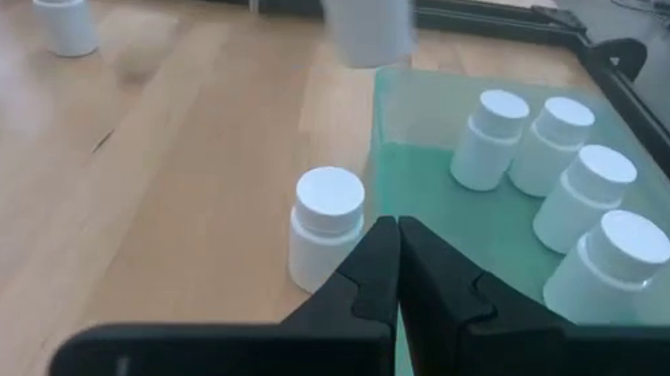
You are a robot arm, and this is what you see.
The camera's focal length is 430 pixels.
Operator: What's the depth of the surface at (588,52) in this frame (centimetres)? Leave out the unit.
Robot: 50.3
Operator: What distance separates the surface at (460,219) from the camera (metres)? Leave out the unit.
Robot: 0.307
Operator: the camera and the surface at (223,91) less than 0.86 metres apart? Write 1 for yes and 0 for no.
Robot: 1
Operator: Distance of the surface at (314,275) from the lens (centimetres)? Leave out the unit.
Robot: 24.2
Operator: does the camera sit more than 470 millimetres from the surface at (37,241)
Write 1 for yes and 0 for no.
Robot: 0
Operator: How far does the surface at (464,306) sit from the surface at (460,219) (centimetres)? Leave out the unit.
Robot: 25.3
